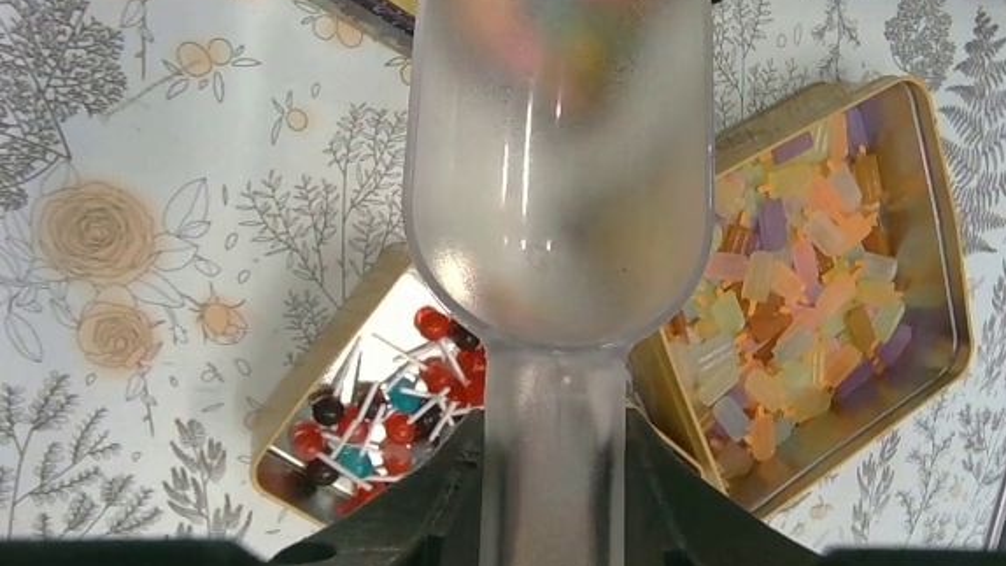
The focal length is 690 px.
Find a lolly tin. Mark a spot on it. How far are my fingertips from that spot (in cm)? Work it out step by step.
Where the fingertips would meet: pixel (555, 420), depth ≈ 14.9 cm
Lolly tin: pixel (889, 113), depth ≈ 36.2 cm
Ahead = object depth − fingertip depth = 36.2 − 14.9 = 21.3 cm
Right of the fingertips ≈ 17.5 cm
Down from the fingertips ≈ -13.5 cm
Distance = √(ahead² + right² + down²) = √(21.3² + 17.5² + (-13.5)²) = 30.7 cm
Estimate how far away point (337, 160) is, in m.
0.29
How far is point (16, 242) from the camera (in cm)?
25.7
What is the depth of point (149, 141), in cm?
26.6
